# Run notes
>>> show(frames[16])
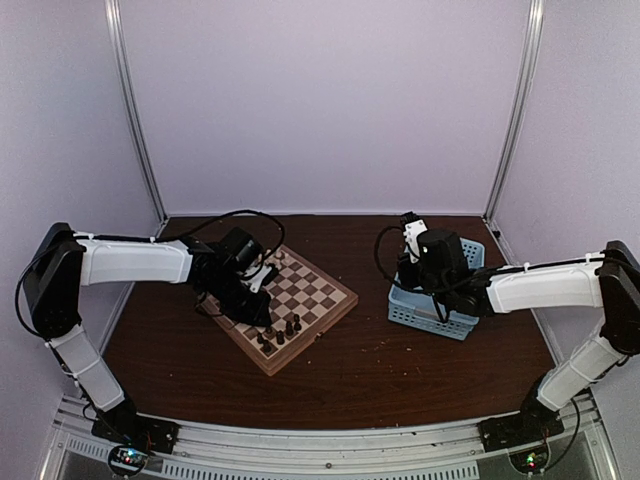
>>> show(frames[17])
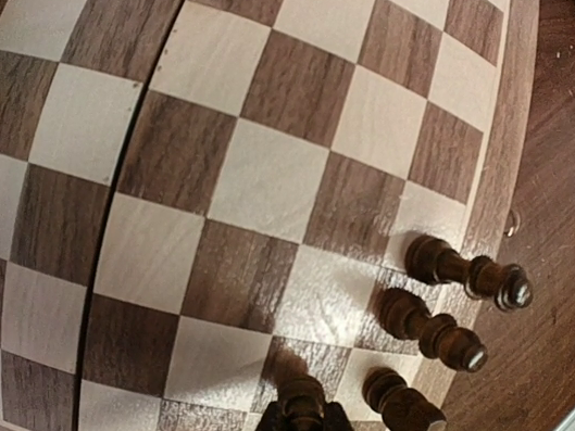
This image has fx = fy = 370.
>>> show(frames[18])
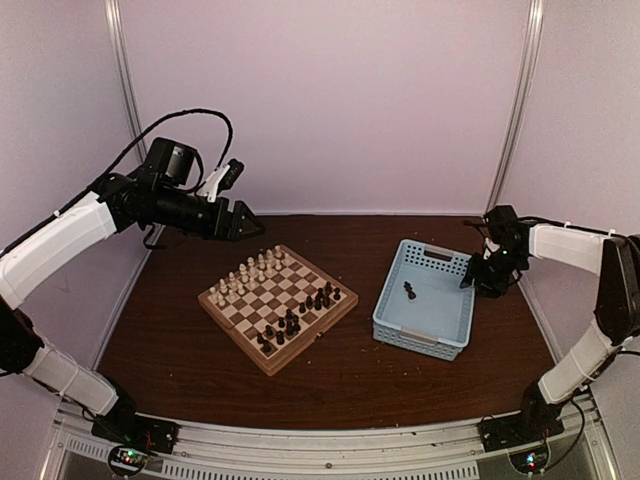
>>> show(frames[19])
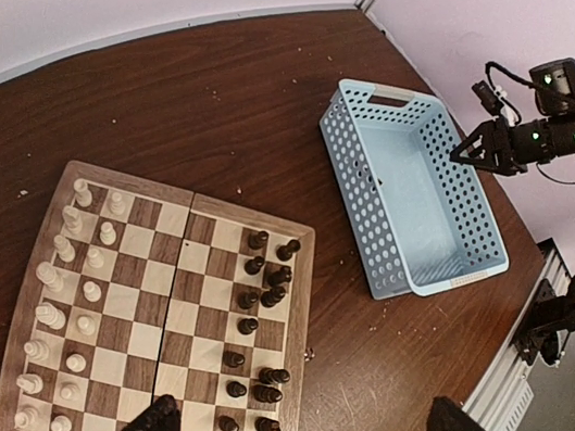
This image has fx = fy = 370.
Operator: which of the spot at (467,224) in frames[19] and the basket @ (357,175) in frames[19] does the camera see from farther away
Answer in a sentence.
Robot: The farther one is the spot at (467,224) in frames[19].
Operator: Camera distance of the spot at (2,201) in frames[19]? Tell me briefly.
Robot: Depth: 31.5 cm.
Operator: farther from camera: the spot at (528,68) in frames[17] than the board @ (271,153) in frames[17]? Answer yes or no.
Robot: Yes
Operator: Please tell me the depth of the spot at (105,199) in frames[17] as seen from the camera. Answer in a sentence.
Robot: It's 9.6 cm away.
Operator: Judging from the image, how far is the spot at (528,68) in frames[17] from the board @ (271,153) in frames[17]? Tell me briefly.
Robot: Around 12.6 cm.
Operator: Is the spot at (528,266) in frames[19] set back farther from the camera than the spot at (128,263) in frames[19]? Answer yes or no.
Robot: Yes
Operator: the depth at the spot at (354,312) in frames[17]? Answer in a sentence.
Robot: That's 11.9 cm.
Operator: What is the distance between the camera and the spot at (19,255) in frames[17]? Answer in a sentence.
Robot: The depth is 9.0 cm.
